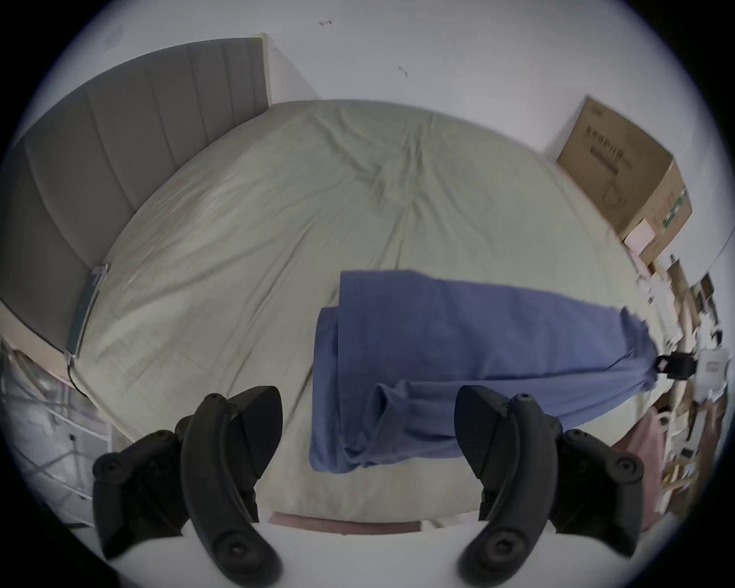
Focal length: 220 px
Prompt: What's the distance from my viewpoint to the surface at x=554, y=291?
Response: ~231mm

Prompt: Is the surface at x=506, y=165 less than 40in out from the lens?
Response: yes

